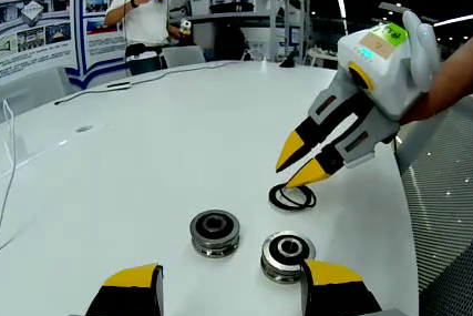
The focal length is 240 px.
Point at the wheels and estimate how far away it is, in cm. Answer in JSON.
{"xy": [214, 232], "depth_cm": 18.0}
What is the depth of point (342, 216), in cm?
21.7
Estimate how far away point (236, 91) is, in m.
0.709
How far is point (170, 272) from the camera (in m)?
0.166
